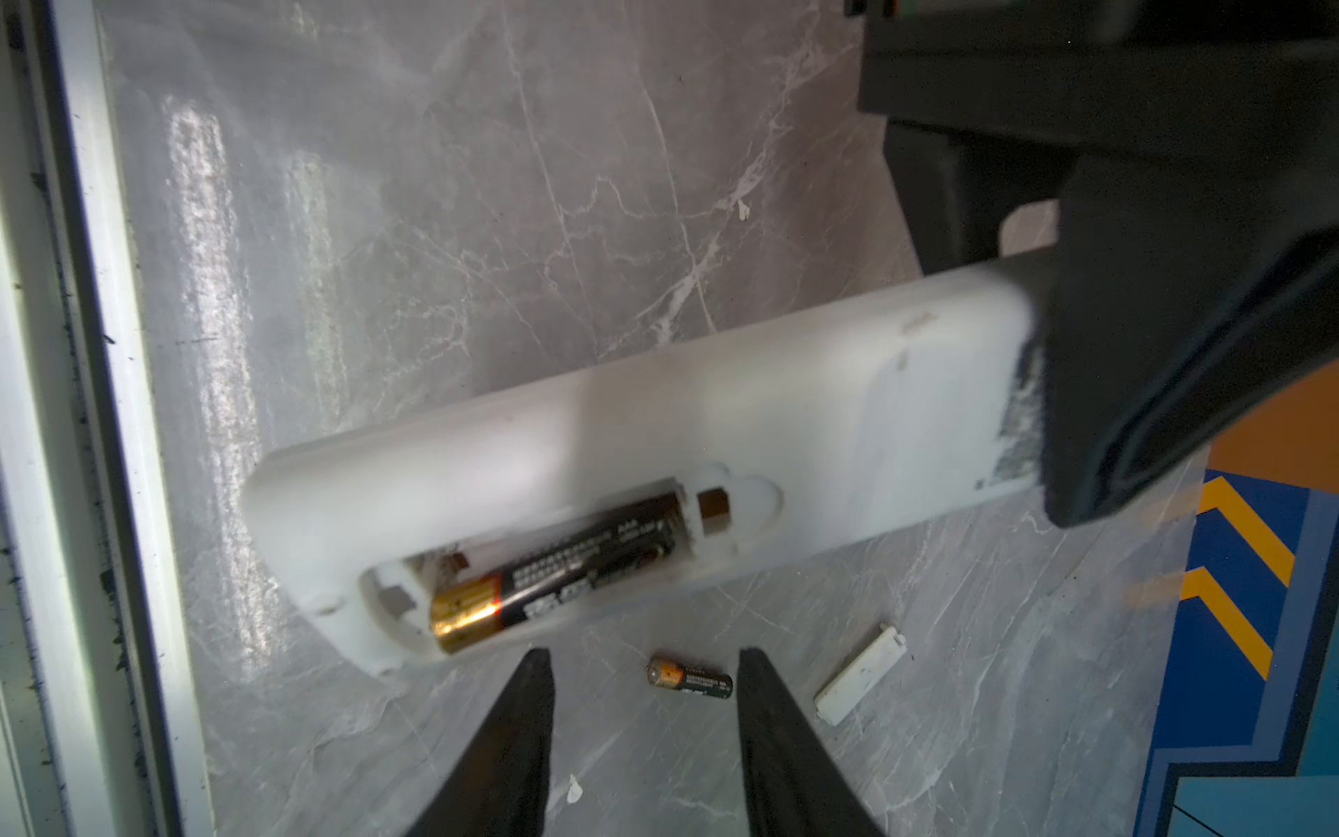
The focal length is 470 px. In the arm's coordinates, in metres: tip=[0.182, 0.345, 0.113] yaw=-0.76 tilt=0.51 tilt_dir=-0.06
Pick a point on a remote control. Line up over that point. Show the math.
Remote control: at (653, 427)
Spot straight below the gripper: (548, 506)
Offset right in the image ≈ -0.006 m (measured parallel to the ground, though from here the point appears right of the landing spot)
Offset up in the image ≈ 0.051 m
Image right, in the arm's axes = (cos(yaw), sin(yaw)) = (cos(-0.76), sin(-0.76)) = (0.725, -0.689)
Image up, in the arm's axes = (-sin(yaw), cos(yaw)) = (0.689, 0.725)
Move = offset right × image right + offset up × image up = -0.006 × (0.725, -0.689) + 0.051 × (0.689, 0.725) = (0.031, 0.041) m
Goal = tip + move = (0.182, 0.345) + (0.031, 0.041) = (0.213, 0.386) m
Length of the move = √(0.031² + 0.041²) = 0.051 m
Lined up before the move (within 0.02 m)? 0.051 ≥ 0.02, so no
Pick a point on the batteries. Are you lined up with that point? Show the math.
Batteries: at (565, 572)
Spot straight below the gripper: (548, 506)
Offset right in the image ≈ -0.016 m (measured parallel to the ground, though from here the point appears right of the landing spot)
Offset up in the image ≈ 0.024 m (measured parallel to the ground, though from here the point appears below the landing spot)
Image right, in the arm's axes = (cos(yaw), sin(yaw)) = (cos(-0.76), sin(-0.76)) = (0.725, -0.689)
Image up, in the arm's axes = (-sin(yaw), cos(yaw)) = (0.689, 0.725)
Move = offset right × image right + offset up × image up = -0.016 × (0.725, -0.689) + 0.024 × (0.689, 0.725) = (0.005, 0.028) m
Goal = tip + move = (0.182, 0.345) + (0.005, 0.028) = (0.187, 0.373) m
Length of the move = √(0.005² + 0.028²) = 0.028 m
Lined up (within 0.02 m)? 0.028 ≥ 0.02, so no
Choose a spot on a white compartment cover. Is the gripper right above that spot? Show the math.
White compartment cover: at (859, 674)
Spot straight below the gripper: (548, 506)
Offset right in the image ≈ 0.168 m
Offset up in the image ≈ -0.112 m
Image right, in the arm's axes = (cos(yaw), sin(yaw)) = (cos(-0.76), sin(-0.76)) = (0.725, -0.689)
Image up, in the arm's axes = (-sin(yaw), cos(yaw)) = (0.689, 0.725)
Move = offset right × image right + offset up × image up = 0.168 × (0.725, -0.689) + (-0.112) × (0.689, 0.725) = (0.045, -0.197) m
Goal = tip + move = (0.182, 0.345) + (0.045, -0.197) = (0.227, 0.148) m
Length of the move = √(0.045² + (-0.197)²) = 0.202 m
Lined up (within 0.02 m)? 0.202 ≥ 0.02, so no
